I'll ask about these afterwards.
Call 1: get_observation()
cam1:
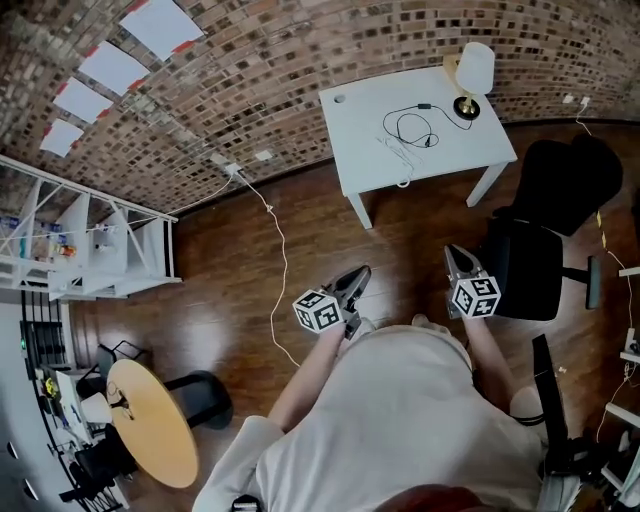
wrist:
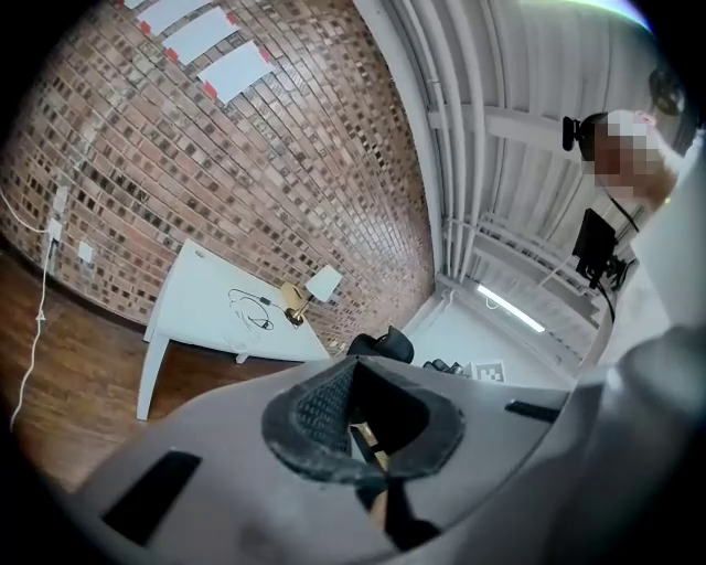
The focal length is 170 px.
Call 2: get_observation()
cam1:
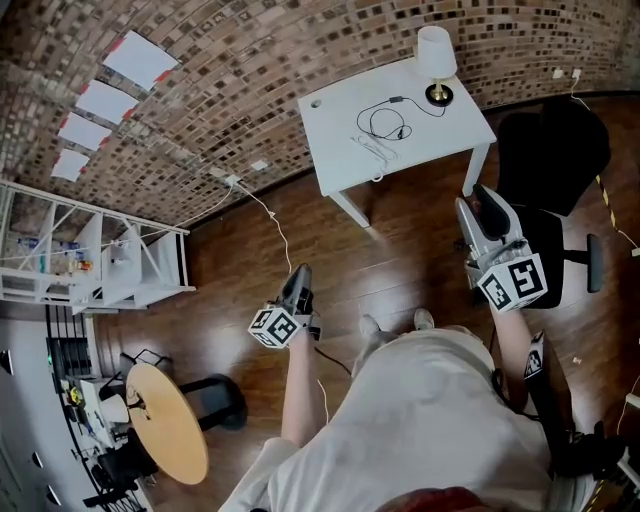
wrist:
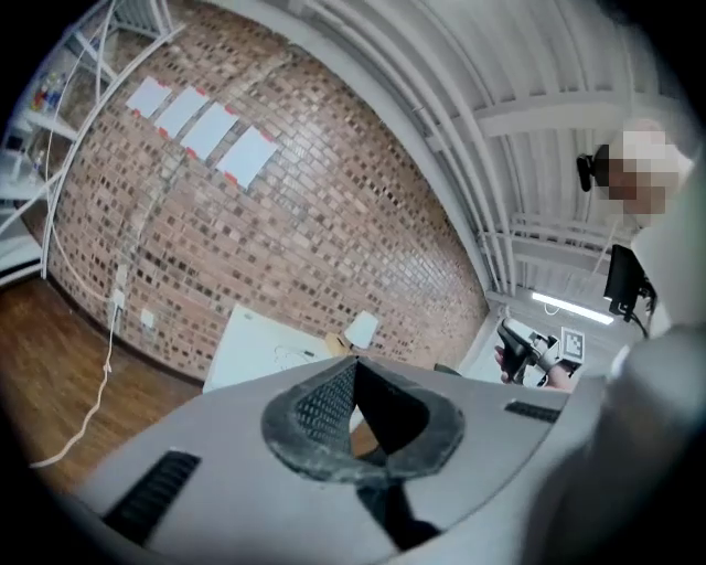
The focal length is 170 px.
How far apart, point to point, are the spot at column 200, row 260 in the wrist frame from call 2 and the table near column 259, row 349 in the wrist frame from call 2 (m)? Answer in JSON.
{"value_m": 0.60}

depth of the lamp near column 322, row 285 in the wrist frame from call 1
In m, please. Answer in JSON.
{"value_m": 0.91}

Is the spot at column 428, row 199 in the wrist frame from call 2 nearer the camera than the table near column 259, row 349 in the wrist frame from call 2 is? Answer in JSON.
{"value": false}

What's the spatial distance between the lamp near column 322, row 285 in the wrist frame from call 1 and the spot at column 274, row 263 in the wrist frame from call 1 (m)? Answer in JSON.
{"value_m": 0.39}

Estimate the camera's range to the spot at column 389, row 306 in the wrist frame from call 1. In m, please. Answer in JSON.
{"value_m": 2.59}

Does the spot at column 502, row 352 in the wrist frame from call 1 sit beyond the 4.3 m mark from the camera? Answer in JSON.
{"value": false}

